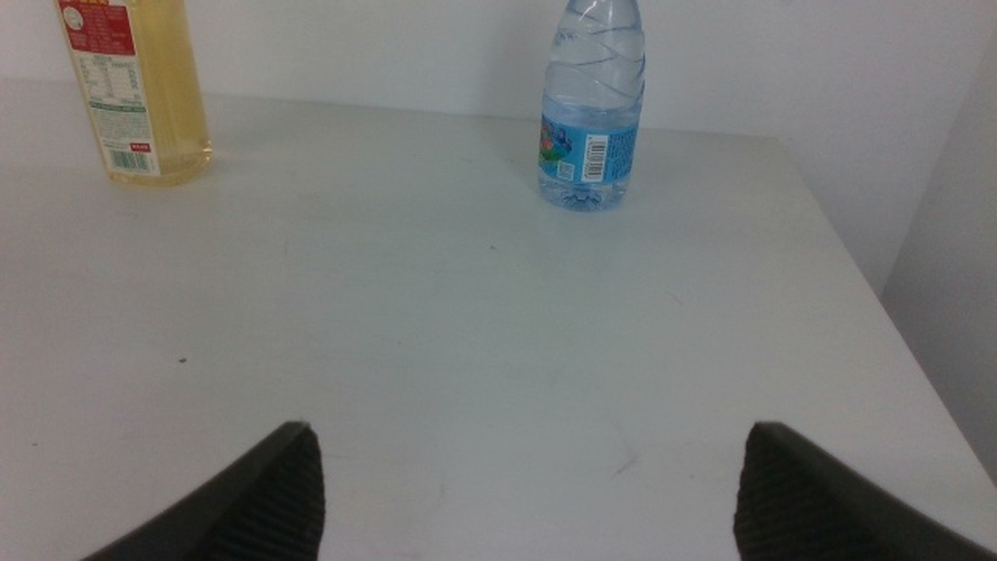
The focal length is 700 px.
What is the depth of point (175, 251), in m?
0.412
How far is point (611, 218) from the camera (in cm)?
47.6
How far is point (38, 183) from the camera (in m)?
0.478
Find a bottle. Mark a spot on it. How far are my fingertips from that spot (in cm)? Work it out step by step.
Where the fingertips would meet: pixel (532, 474), depth ≈ 11.9 cm
Bottle: pixel (594, 88), depth ≈ 44.0 cm
Ahead = object depth - fingertip depth = 44.0 - 11.9 = 32.1 cm
Right of the fingertips ≈ 5.9 cm
Down from the fingertips ≈ -15.4 cm
Total distance = √(ahead² + right² + down²) = √(32.1² + 5.9² + (-15.4)²) = 36.1 cm
